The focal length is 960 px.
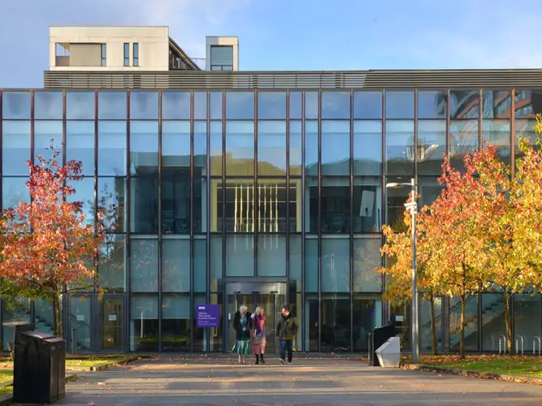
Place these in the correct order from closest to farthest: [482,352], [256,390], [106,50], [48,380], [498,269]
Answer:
[48,380]
[256,390]
[498,269]
[482,352]
[106,50]

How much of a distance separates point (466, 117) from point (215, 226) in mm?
11473

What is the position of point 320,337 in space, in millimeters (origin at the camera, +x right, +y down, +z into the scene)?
(2057, 5581, 39670)

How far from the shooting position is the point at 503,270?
100ft

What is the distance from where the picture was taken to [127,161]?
40150 millimetres

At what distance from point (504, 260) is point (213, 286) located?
44.4ft

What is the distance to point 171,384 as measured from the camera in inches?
831

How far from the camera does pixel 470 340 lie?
3949cm

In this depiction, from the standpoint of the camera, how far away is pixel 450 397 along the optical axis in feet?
56.3

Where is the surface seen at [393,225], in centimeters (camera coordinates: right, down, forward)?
(512, 93, 3991)

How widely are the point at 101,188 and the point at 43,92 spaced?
15.6 ft

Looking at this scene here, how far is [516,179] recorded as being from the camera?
31.9 metres

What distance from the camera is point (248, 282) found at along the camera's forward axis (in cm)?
3978

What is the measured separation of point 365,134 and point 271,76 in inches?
216

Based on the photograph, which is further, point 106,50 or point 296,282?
point 106,50

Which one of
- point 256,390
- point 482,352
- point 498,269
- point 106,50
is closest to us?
point 256,390

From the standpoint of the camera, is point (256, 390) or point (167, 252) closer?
point (256, 390)

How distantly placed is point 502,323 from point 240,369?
1596cm

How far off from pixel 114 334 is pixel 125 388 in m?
20.1

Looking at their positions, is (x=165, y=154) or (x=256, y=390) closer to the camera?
(x=256, y=390)

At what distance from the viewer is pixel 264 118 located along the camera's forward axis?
40530mm

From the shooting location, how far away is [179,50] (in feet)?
240

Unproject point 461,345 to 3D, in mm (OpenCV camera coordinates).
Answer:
(6254, 4670, 31337)
